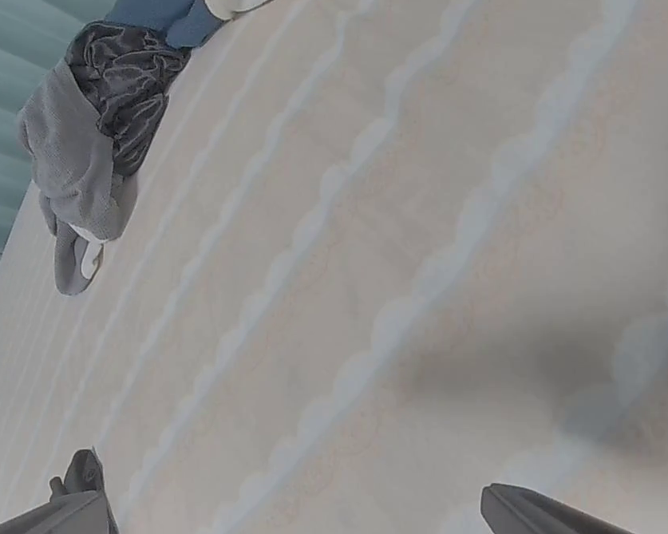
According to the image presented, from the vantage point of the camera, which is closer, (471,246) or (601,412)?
(601,412)

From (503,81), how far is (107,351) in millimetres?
367

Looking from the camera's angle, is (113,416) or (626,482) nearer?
(626,482)

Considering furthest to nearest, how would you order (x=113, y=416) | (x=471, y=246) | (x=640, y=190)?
(x=113, y=416) → (x=471, y=246) → (x=640, y=190)

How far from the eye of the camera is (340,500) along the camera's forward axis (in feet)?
0.521

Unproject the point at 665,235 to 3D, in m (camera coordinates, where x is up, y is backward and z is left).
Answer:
(0.011, -0.113, -0.105)

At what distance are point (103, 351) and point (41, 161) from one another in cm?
21.6

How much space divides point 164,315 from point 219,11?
279 mm

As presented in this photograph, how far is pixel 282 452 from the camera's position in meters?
0.186

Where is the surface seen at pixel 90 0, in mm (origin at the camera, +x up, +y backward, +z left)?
(930, -1130, 799)

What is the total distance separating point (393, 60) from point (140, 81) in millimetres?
319

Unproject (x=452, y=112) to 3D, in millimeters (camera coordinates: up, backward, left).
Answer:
(68, -178, -53)

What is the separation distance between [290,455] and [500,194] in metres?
0.145

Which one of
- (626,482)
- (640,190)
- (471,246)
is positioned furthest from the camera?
(471,246)

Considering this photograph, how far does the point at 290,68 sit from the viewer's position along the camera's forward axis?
270mm

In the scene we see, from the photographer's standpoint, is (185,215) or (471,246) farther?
(185,215)

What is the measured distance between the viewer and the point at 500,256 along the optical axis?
0.148 m

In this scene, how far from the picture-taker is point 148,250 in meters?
0.334

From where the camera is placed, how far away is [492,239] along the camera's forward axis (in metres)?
0.151

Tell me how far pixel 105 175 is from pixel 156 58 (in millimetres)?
138

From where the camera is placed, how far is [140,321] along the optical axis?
31.4cm

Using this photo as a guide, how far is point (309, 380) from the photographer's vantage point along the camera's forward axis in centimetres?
18.9

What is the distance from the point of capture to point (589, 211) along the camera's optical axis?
13.1 centimetres
